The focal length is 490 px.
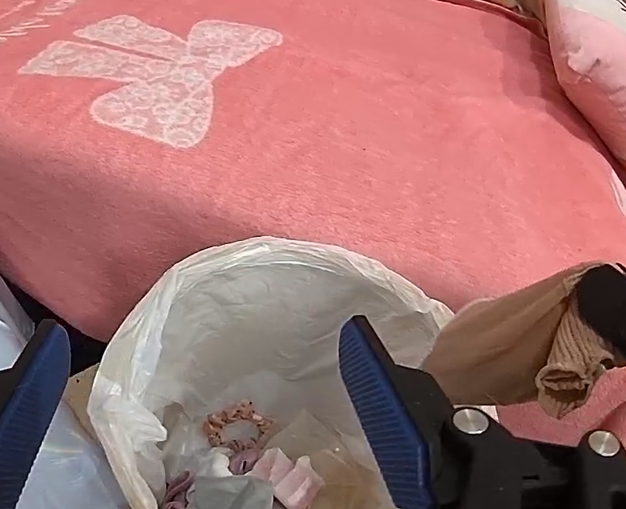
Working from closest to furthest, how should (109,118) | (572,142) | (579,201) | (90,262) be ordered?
(109,118), (90,262), (579,201), (572,142)

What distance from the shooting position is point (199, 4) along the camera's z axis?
0.573 metres

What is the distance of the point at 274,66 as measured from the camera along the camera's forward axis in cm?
49.7

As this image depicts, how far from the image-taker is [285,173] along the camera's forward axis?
0.385 metres

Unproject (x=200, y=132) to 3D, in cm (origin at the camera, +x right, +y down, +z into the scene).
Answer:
(-9.2, -10.1, 38.9)

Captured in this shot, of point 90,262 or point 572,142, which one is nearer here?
point 90,262

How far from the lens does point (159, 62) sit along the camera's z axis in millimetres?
453

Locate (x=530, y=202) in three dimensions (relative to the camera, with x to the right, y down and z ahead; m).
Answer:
(0.210, -0.043, 0.436)

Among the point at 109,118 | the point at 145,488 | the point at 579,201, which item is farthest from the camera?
the point at 579,201

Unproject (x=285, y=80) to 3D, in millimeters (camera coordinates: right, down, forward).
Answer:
(-24, -176, 480)

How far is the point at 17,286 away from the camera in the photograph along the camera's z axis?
0.473m

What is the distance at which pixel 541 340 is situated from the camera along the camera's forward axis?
0.155 m

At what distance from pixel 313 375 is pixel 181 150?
235mm

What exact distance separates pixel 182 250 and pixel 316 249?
0.354ft

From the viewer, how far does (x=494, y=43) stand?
2.257ft

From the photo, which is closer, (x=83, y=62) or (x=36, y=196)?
(x=36, y=196)

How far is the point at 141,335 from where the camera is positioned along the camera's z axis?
0.274 metres

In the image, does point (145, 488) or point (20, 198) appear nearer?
point (145, 488)

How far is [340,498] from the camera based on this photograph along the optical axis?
397 mm

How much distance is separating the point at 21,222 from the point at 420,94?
441 mm

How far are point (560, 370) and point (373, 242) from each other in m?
0.221

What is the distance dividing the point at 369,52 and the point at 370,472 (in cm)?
46.5

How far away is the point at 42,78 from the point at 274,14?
0.327 metres
